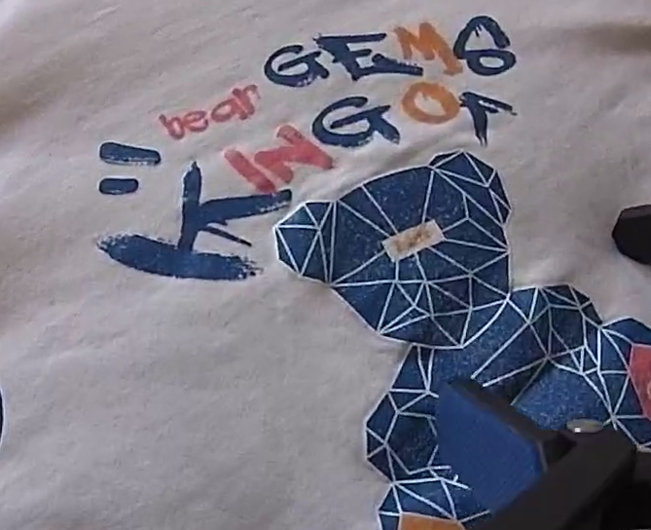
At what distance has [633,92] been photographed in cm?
23.4

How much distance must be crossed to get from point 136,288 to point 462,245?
8.9cm

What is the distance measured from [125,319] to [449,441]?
86mm

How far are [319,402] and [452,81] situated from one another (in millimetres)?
113

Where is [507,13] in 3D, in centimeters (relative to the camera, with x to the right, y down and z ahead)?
(6.7, -8.8, 24.2)

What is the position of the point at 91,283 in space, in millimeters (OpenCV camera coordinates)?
(-60, 5, 180)

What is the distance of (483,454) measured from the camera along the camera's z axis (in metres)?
0.12

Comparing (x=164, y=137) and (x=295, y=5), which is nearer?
(x=164, y=137)

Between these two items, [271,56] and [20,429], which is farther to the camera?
[271,56]

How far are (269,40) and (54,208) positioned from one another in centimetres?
8.7

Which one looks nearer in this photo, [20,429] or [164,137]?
[20,429]

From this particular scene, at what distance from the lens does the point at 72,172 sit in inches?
7.60

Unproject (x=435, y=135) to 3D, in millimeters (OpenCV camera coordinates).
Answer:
(33, -38, 213)

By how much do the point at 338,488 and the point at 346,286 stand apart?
0.172 ft

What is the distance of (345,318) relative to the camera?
184 millimetres

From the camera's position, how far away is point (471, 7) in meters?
0.24

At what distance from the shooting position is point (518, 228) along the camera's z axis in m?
0.20

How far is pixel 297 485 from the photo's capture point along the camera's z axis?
6.46 inches

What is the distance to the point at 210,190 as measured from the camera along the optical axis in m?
0.20

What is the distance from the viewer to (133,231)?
0.19 m

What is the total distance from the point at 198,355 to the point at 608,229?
0.12 metres

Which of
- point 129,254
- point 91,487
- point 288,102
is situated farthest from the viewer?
point 288,102

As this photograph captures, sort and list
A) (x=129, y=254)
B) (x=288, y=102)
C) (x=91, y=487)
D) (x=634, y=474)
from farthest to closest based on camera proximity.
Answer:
1. (x=288, y=102)
2. (x=129, y=254)
3. (x=91, y=487)
4. (x=634, y=474)
